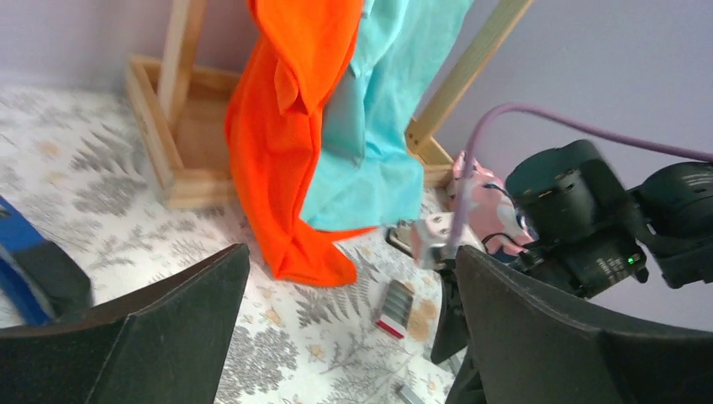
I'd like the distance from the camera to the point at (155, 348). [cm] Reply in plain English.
Close to 8.1 centimetres.

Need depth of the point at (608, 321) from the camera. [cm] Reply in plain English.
7.2 centimetres or so.

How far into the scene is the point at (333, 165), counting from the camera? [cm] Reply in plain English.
52.3 centimetres from the camera.

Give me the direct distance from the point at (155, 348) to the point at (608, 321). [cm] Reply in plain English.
Looks like 9.7 centimetres.

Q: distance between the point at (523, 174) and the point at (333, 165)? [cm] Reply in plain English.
About 28.9 centimetres apart.

